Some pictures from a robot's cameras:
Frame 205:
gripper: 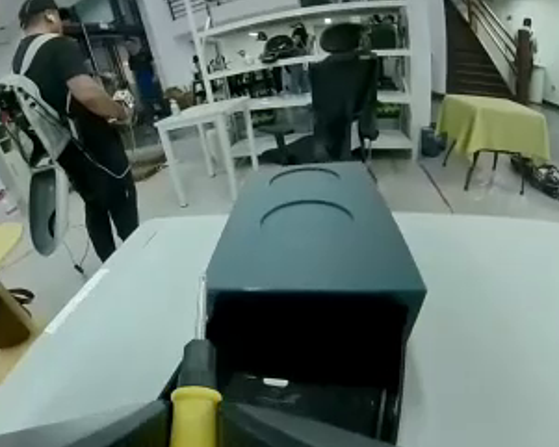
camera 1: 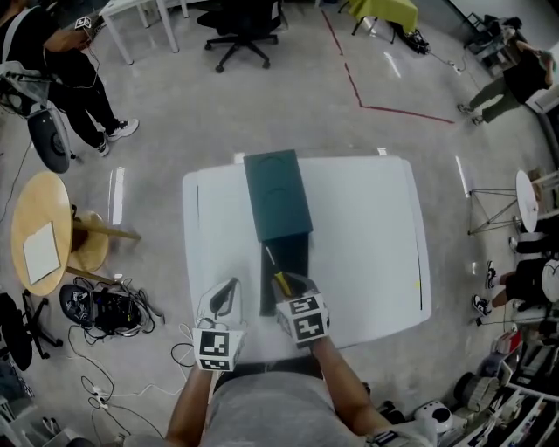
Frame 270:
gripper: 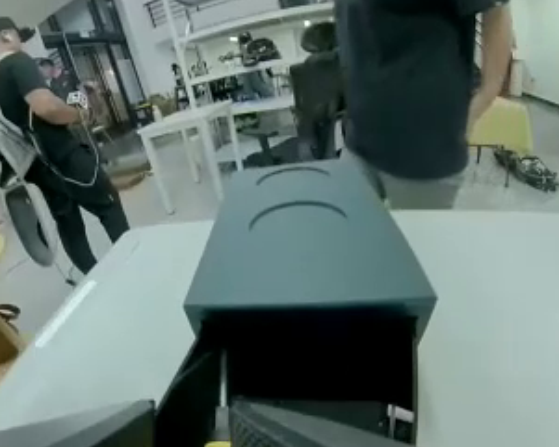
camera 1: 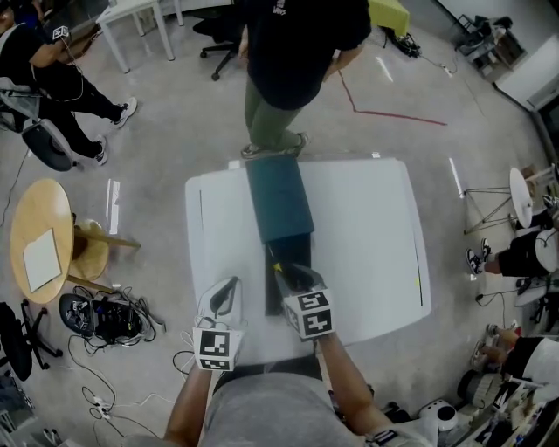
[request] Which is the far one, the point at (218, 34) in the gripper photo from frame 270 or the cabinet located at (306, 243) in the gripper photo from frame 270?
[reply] The point at (218, 34) in the gripper photo from frame 270.
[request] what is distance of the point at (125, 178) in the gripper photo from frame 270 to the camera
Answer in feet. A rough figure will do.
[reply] 11 ft.
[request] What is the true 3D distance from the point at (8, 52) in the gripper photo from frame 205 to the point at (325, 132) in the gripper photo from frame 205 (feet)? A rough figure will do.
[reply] 17 ft.
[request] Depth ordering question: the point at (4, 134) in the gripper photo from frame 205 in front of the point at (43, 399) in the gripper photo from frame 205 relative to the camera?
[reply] Nope.
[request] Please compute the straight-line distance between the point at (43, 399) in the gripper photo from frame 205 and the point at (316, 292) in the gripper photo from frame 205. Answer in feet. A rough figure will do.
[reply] 1 ft.
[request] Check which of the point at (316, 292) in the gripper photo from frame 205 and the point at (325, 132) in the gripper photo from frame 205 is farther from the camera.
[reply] The point at (325, 132) in the gripper photo from frame 205.
